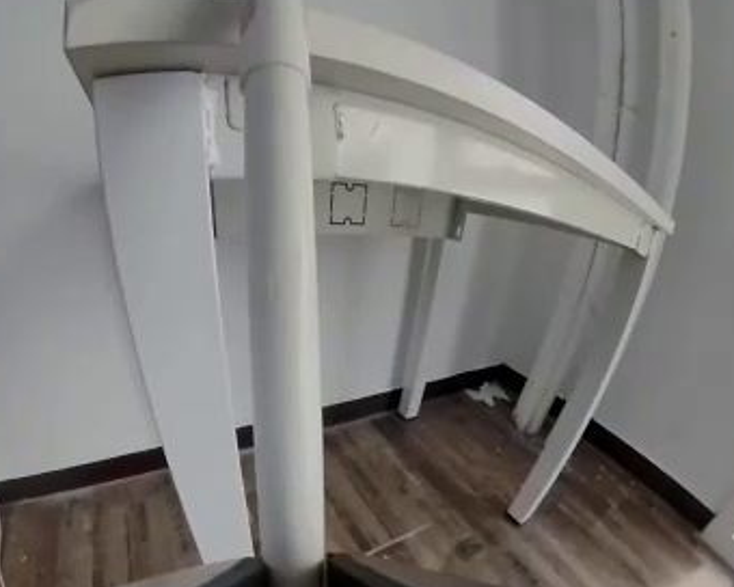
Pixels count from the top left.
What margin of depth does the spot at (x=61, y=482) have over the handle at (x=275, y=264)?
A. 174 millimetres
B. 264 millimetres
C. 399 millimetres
C. 399 millimetres
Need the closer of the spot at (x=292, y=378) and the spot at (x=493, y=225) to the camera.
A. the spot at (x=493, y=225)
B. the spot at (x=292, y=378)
B. the spot at (x=292, y=378)
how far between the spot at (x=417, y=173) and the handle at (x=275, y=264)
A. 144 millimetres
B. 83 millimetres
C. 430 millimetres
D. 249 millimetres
A. 144 millimetres
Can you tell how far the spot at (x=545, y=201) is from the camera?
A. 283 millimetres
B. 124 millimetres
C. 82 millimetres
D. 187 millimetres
A. 283 millimetres
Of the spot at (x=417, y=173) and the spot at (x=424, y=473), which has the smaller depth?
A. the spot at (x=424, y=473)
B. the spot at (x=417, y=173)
B. the spot at (x=417, y=173)
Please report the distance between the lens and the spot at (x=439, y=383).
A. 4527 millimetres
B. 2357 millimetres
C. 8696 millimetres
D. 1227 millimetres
D. 1227 millimetres
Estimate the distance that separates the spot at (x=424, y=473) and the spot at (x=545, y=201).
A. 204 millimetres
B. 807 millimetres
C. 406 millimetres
B. 807 millimetres
